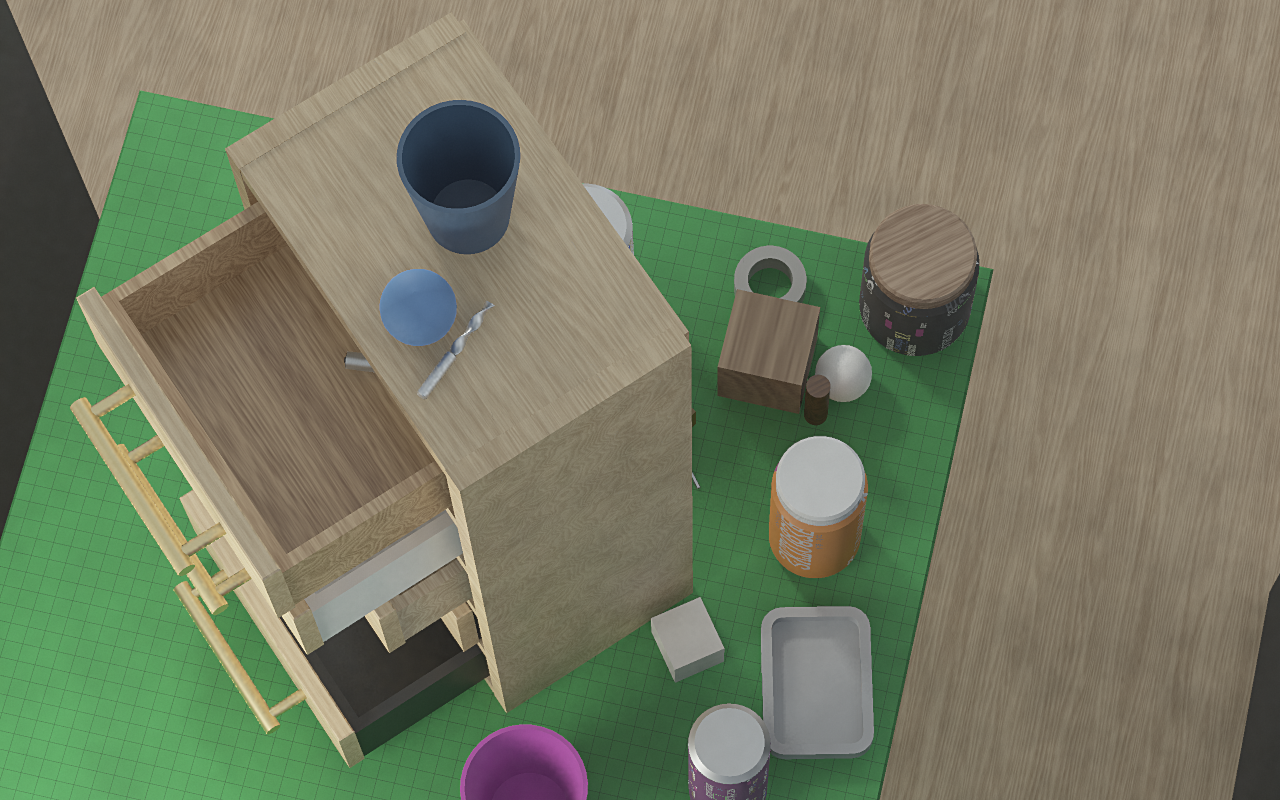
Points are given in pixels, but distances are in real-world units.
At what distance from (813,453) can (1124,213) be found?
0.954 m

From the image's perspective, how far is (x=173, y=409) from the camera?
1.929 meters

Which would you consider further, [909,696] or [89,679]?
[909,696]

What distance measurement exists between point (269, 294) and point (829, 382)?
0.487 meters

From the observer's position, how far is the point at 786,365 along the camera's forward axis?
237.0 centimetres

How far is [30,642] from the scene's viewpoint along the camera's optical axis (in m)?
2.374

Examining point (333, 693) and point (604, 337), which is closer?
point (604, 337)

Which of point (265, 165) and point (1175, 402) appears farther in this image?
point (1175, 402)

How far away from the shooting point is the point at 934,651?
300.8 centimetres

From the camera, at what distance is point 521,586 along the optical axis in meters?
2.116

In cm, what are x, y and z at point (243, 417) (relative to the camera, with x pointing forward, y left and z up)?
(200.5, 23.2, -1.0)

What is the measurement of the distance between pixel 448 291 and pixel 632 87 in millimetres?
1323

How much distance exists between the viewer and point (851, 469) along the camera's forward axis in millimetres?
2268

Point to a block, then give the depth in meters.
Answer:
(687,639), 2.332 meters

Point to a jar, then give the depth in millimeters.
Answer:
(817,507), 2260 millimeters

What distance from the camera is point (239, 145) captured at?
6.440 ft

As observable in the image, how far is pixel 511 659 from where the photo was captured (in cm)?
224.3

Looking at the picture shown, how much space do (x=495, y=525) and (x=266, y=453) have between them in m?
0.141

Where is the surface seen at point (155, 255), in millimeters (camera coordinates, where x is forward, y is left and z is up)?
(2469, 348, 104)
